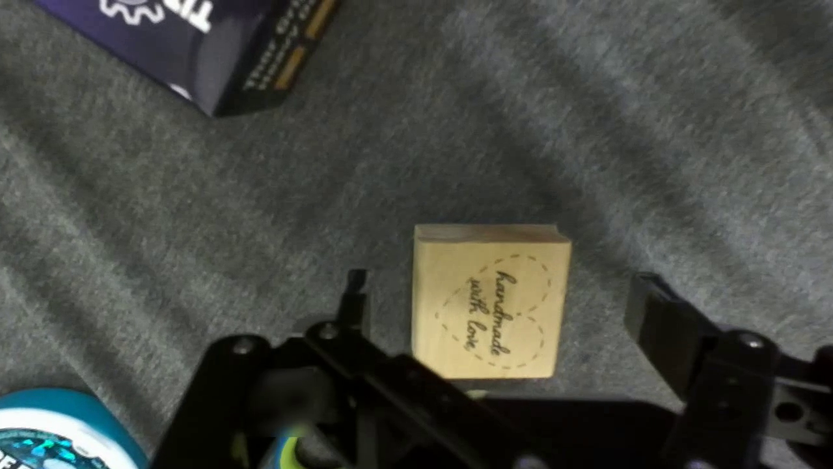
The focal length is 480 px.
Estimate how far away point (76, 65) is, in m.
0.15
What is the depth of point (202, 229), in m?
0.17
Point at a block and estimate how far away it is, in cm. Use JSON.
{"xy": [490, 268], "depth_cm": 14.7}
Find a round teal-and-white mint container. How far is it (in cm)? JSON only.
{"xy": [62, 432], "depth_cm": 17.7}
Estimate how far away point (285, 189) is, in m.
0.16
